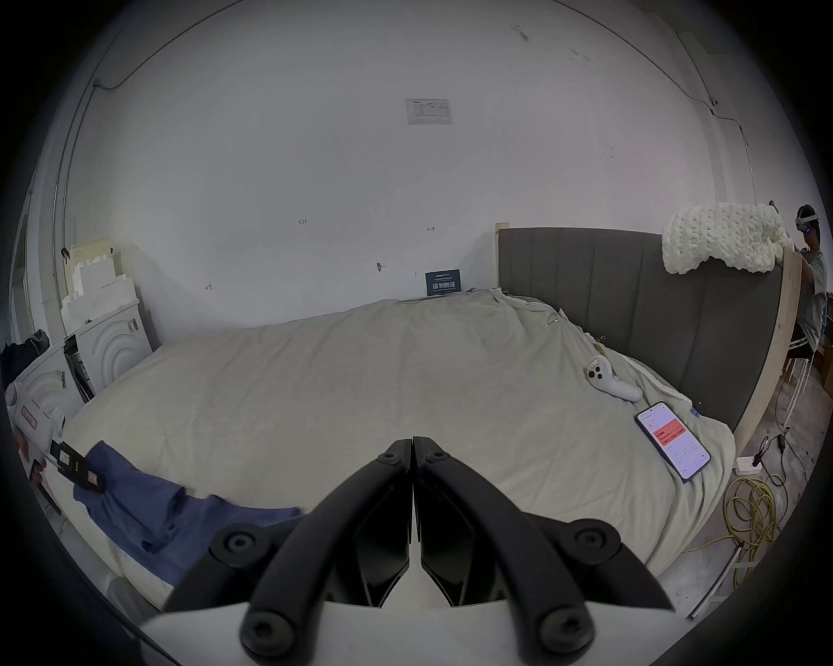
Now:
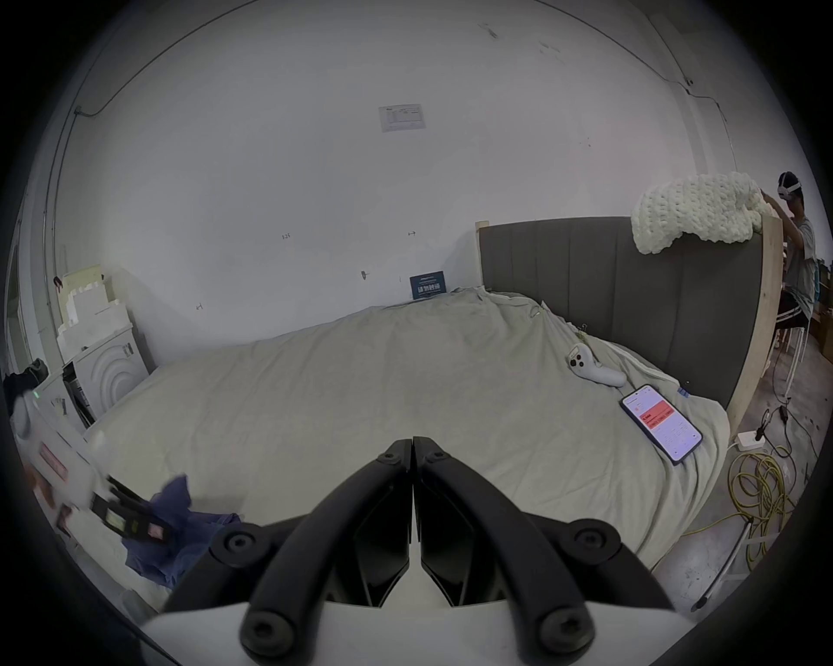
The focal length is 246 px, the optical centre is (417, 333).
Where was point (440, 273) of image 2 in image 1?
[456, 272]
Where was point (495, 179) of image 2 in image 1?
[518, 182]
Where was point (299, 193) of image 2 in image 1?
[319, 179]
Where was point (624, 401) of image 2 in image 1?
[639, 416]
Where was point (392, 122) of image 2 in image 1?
[419, 115]
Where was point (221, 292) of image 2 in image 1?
[232, 274]
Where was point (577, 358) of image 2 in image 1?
[596, 370]
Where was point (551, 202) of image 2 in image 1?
[571, 210]
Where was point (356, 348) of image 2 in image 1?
[369, 341]
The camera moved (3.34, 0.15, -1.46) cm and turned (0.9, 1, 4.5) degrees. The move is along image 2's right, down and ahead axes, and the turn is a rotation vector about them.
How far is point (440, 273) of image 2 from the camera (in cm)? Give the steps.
Same point in image 1: (456, 272)
Lens distortion: small
With the camera's turn undone = (456, 272) rotated by (-0.9, -1, -4.5) degrees = (447, 274)
Shift in x = 447 - 440 = 7 px, too small to triangulate
Estimated depth ≈ 124.2 cm
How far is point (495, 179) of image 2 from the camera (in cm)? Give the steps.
Same point in image 1: (518, 182)
Lens distortion: too large to triangulate
Estimated depth ≈ 112.3 cm
